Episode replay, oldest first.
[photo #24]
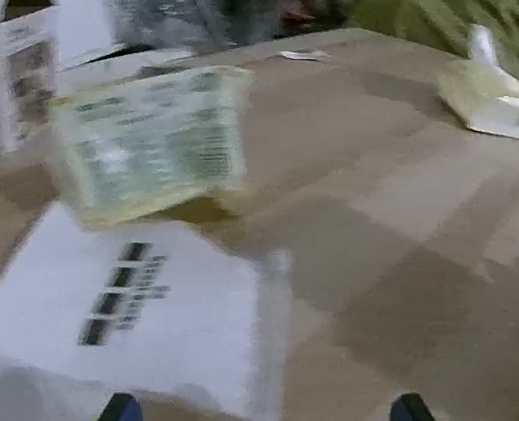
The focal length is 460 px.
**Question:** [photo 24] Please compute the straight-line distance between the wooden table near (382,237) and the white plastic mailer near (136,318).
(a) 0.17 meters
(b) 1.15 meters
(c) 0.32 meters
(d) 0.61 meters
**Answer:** (a) 0.17 meters

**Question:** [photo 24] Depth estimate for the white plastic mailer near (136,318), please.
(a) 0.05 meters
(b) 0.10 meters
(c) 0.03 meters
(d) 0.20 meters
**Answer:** (d) 0.20 meters

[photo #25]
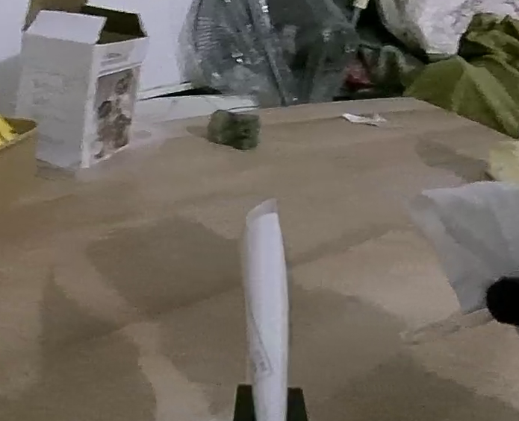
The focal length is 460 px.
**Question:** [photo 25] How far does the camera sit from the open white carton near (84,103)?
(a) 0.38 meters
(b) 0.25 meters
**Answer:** (a) 0.38 meters

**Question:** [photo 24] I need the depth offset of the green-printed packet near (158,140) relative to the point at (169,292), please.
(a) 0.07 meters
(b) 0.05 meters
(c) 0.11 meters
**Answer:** (b) 0.05 meters

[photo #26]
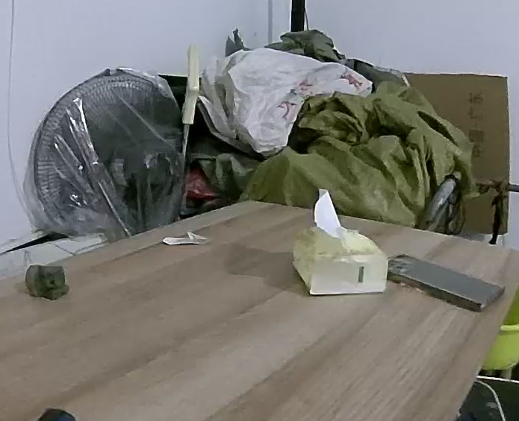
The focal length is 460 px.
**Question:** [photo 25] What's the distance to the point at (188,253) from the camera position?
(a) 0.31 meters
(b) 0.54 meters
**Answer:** (a) 0.31 meters

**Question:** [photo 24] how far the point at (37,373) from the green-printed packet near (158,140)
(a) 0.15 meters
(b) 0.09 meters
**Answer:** (a) 0.15 meters

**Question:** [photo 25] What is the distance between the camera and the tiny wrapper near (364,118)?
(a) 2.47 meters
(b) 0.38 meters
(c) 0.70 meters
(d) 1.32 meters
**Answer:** (c) 0.70 meters

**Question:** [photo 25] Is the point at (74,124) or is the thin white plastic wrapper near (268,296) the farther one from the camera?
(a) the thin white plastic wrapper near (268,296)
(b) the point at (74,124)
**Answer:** (b) the point at (74,124)

